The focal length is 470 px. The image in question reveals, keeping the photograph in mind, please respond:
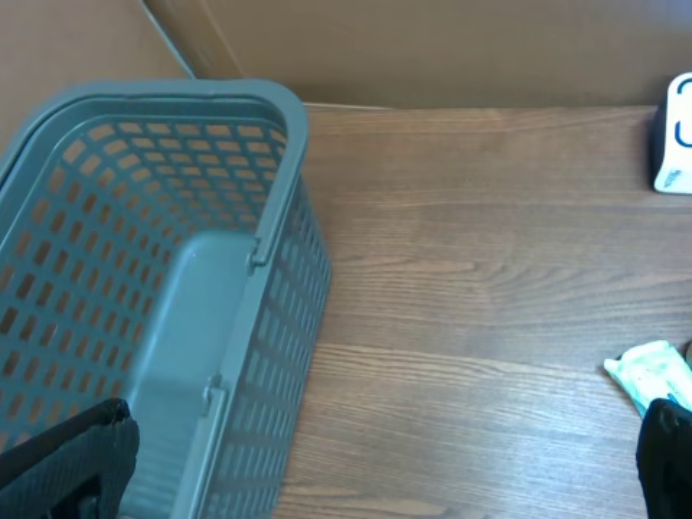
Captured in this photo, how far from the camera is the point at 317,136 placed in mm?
748

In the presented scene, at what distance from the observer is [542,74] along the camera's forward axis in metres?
0.64

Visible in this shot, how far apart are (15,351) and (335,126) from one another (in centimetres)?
51.4

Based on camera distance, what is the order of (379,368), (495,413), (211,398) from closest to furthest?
1. (211,398)
2. (495,413)
3. (379,368)

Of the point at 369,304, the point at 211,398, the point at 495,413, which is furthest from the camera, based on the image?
the point at 369,304

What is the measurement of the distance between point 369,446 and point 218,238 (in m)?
0.35

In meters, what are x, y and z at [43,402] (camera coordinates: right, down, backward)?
(-0.317, 0.151, -0.501)

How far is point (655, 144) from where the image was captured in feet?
1.89

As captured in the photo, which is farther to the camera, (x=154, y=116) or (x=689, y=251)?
(x=689, y=251)

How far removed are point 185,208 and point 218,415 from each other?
1.293 ft

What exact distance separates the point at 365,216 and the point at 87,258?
1.140 ft

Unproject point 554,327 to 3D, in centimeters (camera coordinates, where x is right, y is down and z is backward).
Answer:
(24.5, 8.0, -53.8)

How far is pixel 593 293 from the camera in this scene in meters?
0.54

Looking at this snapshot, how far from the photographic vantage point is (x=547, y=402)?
1.663 ft

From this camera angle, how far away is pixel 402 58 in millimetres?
676

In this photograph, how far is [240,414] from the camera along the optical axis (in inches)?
14.37

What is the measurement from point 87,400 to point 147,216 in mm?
231

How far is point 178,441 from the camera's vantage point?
582mm

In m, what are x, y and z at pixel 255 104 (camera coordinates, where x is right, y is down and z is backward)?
(-0.079, -0.137, -0.416)

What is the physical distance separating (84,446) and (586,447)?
0.52 meters

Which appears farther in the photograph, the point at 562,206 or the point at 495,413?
the point at 562,206

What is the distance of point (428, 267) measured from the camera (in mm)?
607

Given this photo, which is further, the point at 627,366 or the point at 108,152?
the point at 108,152
